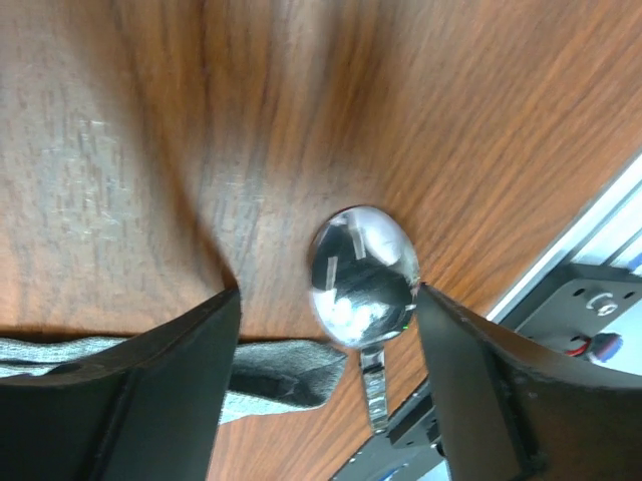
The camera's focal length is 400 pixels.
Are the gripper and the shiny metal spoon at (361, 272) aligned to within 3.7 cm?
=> yes
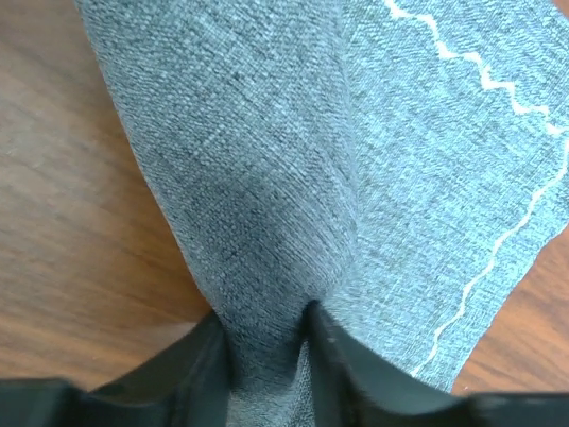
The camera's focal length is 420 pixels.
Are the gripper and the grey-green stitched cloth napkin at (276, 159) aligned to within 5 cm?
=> no
